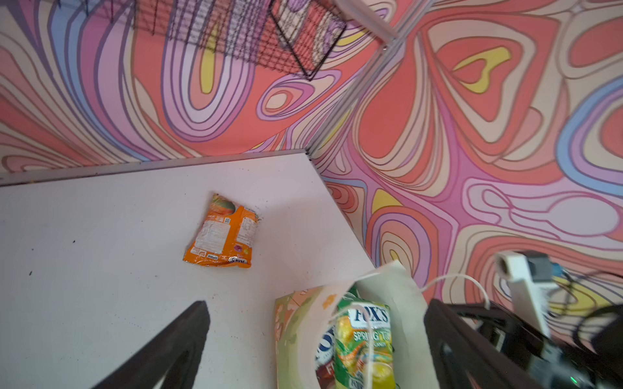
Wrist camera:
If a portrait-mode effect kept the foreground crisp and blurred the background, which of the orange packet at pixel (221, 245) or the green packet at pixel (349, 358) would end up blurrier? the orange packet
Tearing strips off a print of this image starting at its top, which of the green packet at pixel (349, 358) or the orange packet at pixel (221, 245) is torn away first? the orange packet
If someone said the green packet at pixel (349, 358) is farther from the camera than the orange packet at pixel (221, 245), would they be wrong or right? wrong
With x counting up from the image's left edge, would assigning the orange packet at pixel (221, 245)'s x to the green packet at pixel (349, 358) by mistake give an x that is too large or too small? too small
